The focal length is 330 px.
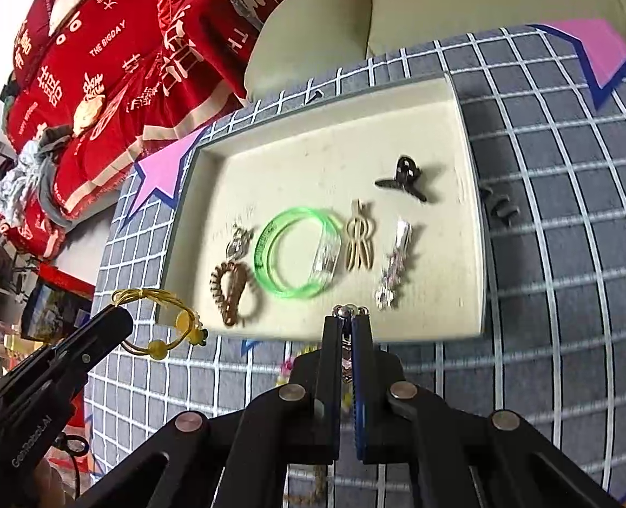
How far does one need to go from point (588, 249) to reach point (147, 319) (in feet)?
1.451

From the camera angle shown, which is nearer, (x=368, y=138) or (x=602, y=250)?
(x=602, y=250)

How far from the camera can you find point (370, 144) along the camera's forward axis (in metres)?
0.282

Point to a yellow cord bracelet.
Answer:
(160, 320)

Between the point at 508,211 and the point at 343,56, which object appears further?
the point at 343,56

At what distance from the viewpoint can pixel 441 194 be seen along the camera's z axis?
235 mm

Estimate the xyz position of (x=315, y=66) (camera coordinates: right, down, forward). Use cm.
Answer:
(-0.2, -31.2, 49.3)

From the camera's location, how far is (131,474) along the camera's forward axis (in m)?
0.052

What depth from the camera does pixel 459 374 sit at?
0.190m

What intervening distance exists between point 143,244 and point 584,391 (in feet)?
1.651

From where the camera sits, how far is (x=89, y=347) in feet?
0.482

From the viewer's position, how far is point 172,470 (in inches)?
2.14

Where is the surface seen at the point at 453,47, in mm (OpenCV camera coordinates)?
(142, -215, 276)

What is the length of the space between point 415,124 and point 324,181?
0.096 m

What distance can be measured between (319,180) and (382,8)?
514 millimetres

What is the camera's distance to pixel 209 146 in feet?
1.198

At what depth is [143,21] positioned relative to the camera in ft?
3.483

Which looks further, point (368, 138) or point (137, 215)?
point (137, 215)
